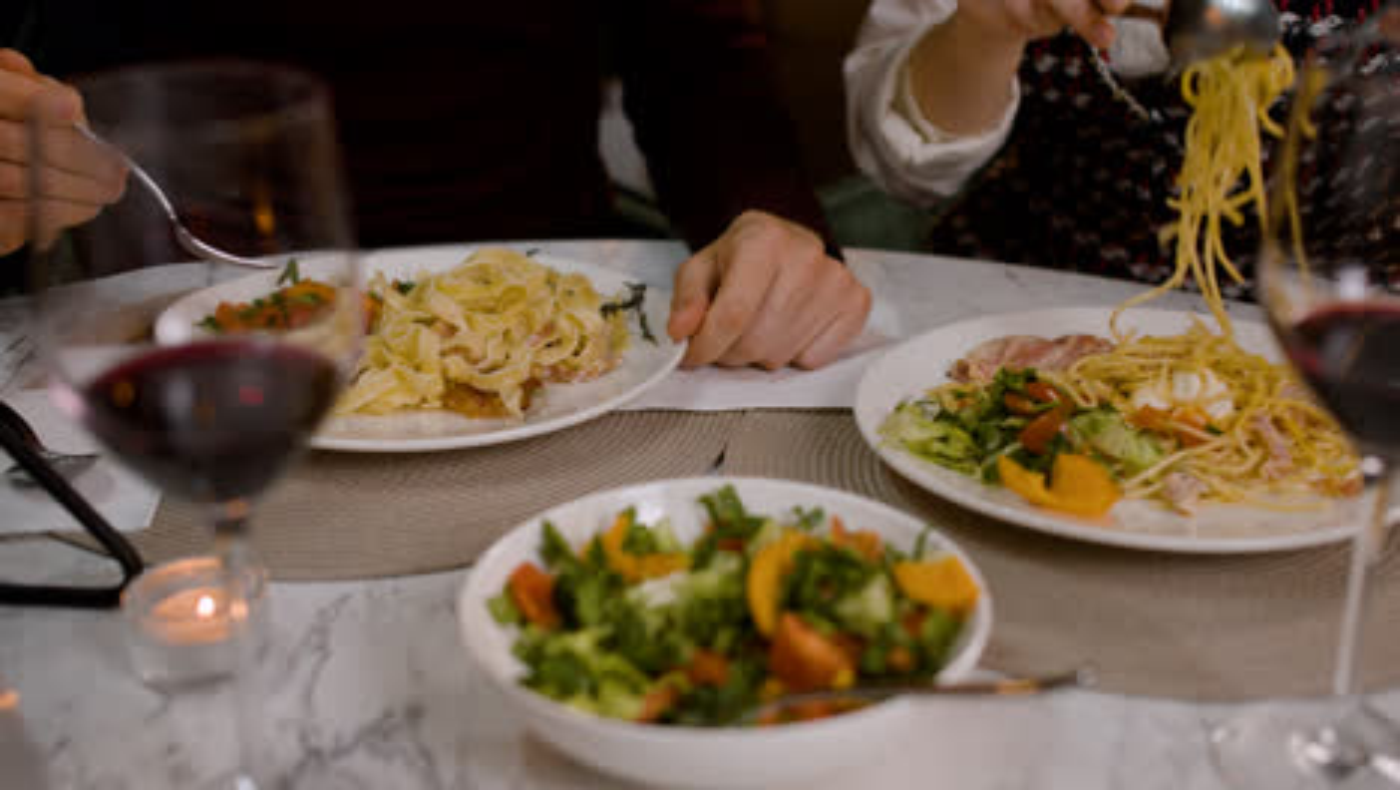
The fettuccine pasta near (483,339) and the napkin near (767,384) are 0.15 metres apart.
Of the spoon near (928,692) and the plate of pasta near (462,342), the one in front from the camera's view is the spoon.
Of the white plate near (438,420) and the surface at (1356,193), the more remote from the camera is the white plate near (438,420).
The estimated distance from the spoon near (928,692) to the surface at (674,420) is 0.31 metres.
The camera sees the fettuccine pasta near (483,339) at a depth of 0.93 metres.
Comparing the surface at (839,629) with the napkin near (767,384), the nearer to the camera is the surface at (839,629).
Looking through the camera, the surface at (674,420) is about 0.91 metres away.
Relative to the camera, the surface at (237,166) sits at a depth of 0.62 metres.
